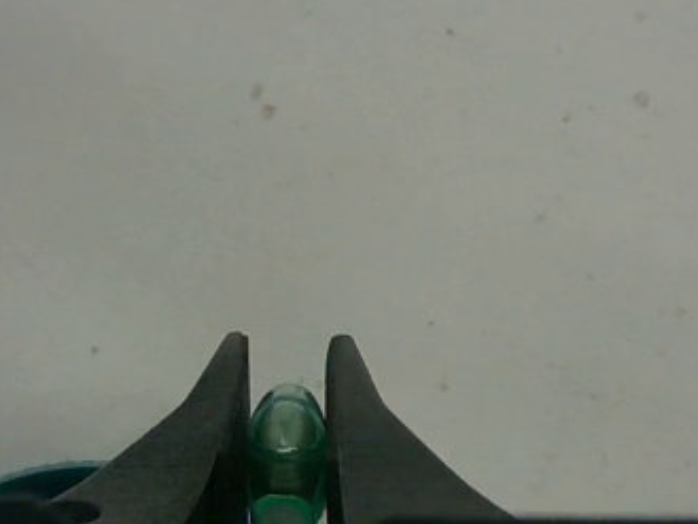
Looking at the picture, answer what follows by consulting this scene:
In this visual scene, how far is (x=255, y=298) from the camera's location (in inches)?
14.00

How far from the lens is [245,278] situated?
14.08 inches

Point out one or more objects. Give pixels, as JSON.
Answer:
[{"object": "teal organizer", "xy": [35, 484]}, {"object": "green-tipped pen", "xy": [289, 444]}]

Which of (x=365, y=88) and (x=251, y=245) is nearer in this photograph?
(x=251, y=245)

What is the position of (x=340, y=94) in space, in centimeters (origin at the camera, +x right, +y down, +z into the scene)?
(-0.4, -7.8, 38.8)

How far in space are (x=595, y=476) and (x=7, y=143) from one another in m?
0.294

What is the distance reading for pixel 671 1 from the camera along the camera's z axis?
42.0 centimetres

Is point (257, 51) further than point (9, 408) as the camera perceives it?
Yes

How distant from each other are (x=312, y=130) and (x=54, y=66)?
0.406 ft

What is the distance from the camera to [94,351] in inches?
13.49

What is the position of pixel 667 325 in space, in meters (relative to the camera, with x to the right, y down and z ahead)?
(0.141, 0.028, 0.367)

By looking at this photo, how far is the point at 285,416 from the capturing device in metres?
0.124

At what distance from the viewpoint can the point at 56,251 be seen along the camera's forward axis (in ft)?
1.162

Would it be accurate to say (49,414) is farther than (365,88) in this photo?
No

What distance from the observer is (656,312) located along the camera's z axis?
36.9cm

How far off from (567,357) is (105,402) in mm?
197

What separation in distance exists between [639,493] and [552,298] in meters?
0.089

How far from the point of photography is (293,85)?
0.388m
